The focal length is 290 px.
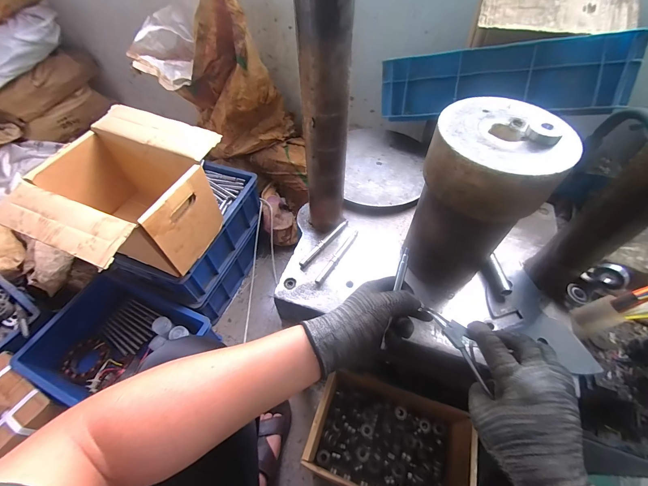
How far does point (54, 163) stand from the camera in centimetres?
64.5

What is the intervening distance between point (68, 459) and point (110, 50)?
1.489 m

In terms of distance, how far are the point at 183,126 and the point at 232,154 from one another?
36.9cm

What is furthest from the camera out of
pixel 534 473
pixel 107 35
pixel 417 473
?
pixel 107 35

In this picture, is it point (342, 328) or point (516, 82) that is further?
point (516, 82)

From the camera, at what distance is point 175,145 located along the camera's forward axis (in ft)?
2.154

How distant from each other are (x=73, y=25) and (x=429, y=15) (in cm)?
129.7

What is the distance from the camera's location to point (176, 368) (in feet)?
1.003

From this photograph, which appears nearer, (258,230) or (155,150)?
(155,150)

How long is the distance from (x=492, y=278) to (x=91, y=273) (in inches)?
42.72

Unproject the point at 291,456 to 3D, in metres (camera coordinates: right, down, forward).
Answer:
(-0.080, 0.530, 0.728)

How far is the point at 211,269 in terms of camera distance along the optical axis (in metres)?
0.838

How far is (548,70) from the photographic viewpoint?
527 millimetres

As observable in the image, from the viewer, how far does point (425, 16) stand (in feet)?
2.541

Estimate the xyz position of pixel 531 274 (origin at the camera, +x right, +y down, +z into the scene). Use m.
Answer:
(0.350, 0.053, 0.494)

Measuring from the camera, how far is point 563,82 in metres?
0.525

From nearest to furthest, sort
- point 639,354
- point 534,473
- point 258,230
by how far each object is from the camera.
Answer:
point 534,473, point 639,354, point 258,230

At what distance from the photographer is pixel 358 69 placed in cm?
91.8

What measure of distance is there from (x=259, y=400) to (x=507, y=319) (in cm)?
38.6

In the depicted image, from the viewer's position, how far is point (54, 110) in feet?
3.732

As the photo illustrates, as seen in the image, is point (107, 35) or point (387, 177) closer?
point (387, 177)

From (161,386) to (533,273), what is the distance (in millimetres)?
556

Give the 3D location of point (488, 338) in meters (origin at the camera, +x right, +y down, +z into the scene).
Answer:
(0.179, 0.103, 0.317)
